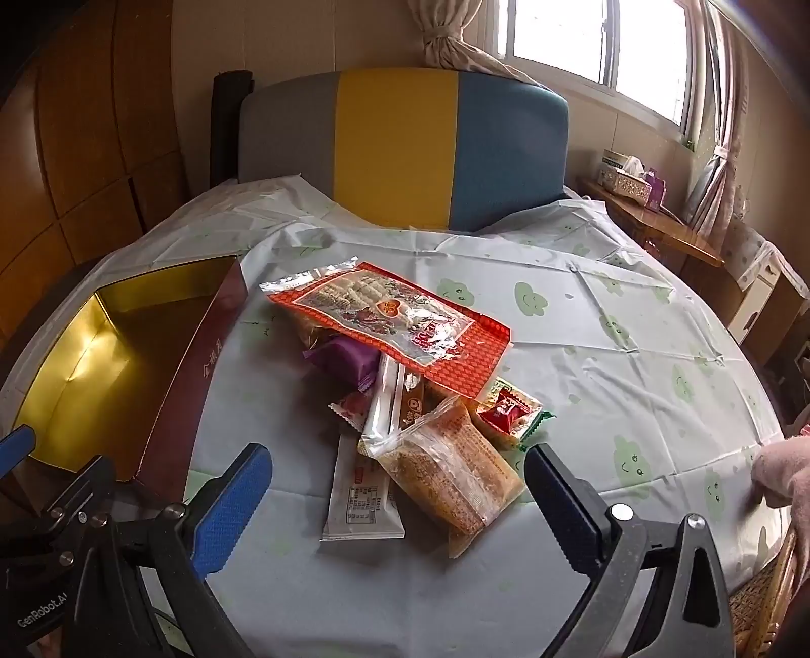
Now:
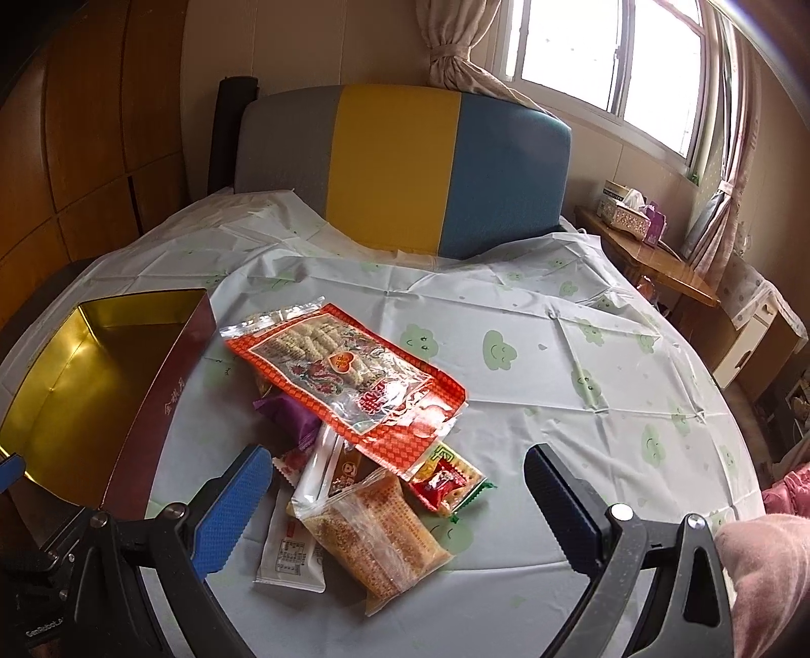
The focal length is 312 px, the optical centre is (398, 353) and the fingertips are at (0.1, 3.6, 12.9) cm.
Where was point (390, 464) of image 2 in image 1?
[458, 392]
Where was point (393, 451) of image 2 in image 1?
[459, 380]
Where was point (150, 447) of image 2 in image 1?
[188, 411]
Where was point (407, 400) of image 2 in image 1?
[458, 339]
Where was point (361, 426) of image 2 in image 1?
[422, 360]
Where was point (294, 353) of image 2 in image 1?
[340, 303]
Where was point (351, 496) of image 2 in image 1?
[424, 428]
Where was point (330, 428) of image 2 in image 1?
[389, 367]
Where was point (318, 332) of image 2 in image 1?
[360, 284]
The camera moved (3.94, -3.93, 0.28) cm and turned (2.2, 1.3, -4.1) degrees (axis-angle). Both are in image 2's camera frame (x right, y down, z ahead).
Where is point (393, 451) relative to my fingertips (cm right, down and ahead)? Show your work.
Match in image 1: (459, 380)
Lens distortion: small
Without the rotation = (459, 380) rotated by (-2.2, -1.3, 4.1) degrees = (449, 396)
Parallax in x = 449 - 393 = 56 px
Pixels from centre = 449 - 398 = 51 px
Depth = (focal length × move right - pixels from centre × move ahead) / parallax = (312 × 3.94 - 51 × 0.28) / 56 = (1229.28 - 14.28) / 56 = 1215 / 56 = 21.7 cm
Right of the camera ≈ -0.4 cm
Down from the camera ≈ 7.1 cm
Offset = (right, down, depth) - fingertips = (-0.4, 7.1, 21.7) - (0.1, 3.6, 12.9) = (-0.5, 3.5, 8.8) cm
Between the fingers? no
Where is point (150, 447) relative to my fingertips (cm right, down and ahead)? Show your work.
Match in image 1: (188, 411)
Lens distortion: too large to triangulate
Estimated depth ≈ 19.3 cm
Right of the camera ≈ -21.0 cm
Down from the camera ≈ 7.9 cm
Offset = (right, down, depth) - fingertips = (-21.0, 7.9, 19.3) - (0.1, 3.6, 12.9) = (-21.1, 4.3, 6.4) cm
Between the fingers? no
